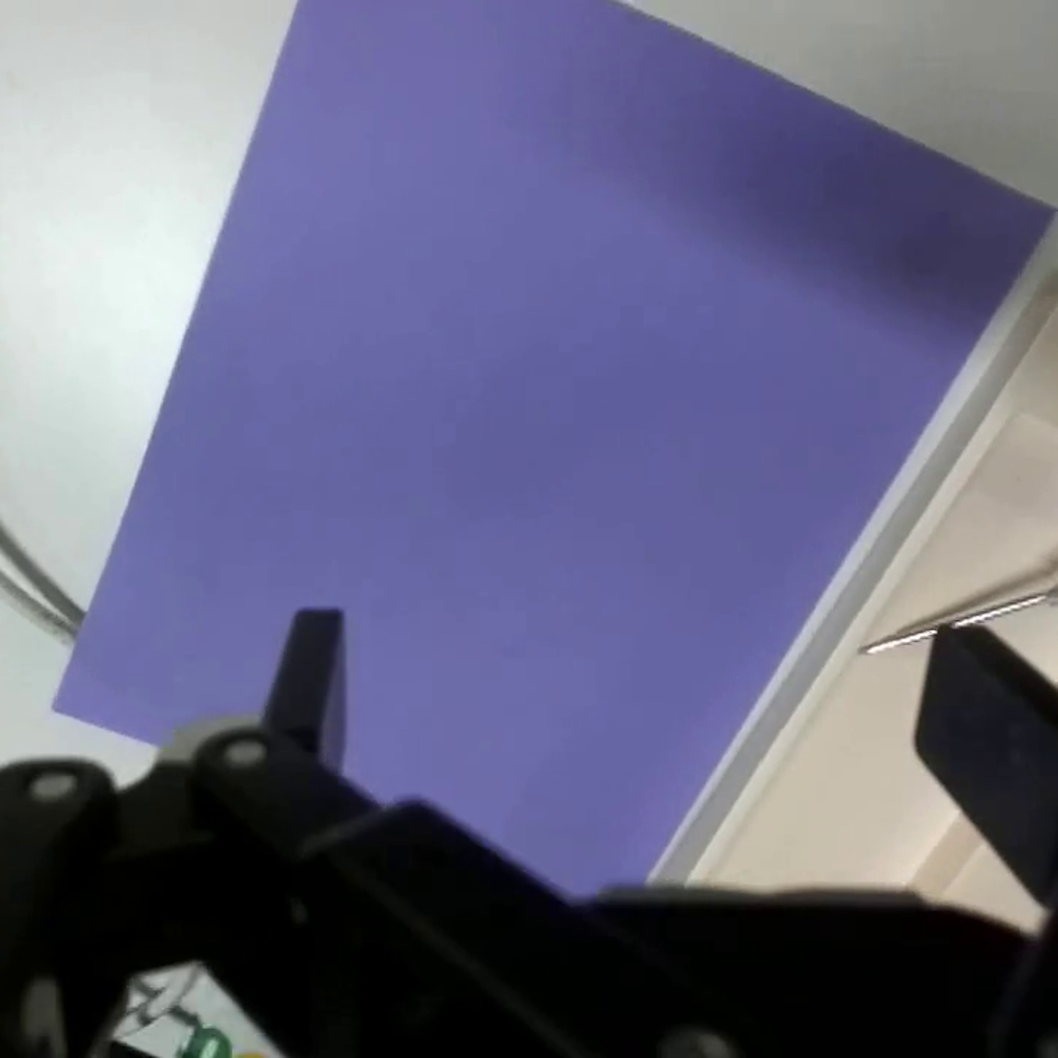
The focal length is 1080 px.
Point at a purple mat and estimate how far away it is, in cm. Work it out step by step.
Position in the image: (522, 366)
Edges: (196, 308), (856, 538)
Span in the image = sqrt((856 - 196)^2 + (538 - 308)^2) = 699 px
Physical span ≈ 26.3 cm
Depth = focal length * physical span / span in the image = 1080 * 26.3 / 699 = 40.6 cm
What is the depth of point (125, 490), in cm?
43.6
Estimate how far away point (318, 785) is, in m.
0.110
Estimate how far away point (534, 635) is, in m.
0.434
